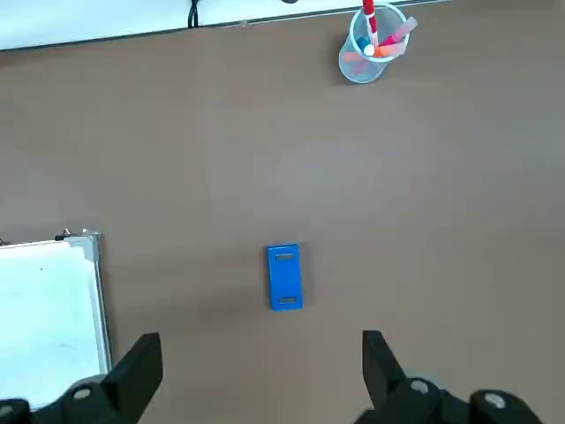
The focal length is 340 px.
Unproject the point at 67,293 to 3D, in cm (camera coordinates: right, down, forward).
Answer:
(-37.1, 13.8, 58.2)

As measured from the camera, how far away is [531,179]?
61.0cm

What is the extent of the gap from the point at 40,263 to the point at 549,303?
901 mm

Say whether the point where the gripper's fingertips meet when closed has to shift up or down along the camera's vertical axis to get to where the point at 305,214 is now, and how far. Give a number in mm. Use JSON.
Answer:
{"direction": "up", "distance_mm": 53}

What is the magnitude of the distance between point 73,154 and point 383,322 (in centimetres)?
61.9

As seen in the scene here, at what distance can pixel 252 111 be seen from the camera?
0.597 metres

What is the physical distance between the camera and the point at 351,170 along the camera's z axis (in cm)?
60.2

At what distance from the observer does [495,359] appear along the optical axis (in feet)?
2.003

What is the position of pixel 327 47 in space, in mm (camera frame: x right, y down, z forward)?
(78, -293, 600)

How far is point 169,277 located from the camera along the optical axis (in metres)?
0.596

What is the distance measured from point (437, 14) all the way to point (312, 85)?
259 millimetres

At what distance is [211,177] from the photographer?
23.46 inches

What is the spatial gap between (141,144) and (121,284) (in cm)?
24.8

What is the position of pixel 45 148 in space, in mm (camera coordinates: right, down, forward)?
(-414, -112, 588)

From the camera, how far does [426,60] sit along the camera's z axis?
60.4 cm

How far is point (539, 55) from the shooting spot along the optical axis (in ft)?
1.995

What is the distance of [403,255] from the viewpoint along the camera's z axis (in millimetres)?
605

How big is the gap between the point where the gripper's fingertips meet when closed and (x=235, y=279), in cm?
45.3

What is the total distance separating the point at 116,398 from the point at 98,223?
55.8cm

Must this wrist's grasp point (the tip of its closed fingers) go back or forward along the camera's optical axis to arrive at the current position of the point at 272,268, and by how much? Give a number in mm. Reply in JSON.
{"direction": "forward", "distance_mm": 409}

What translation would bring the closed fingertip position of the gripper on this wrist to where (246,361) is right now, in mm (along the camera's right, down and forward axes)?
(-56, 206, 444)

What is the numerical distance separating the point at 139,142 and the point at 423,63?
519 millimetres
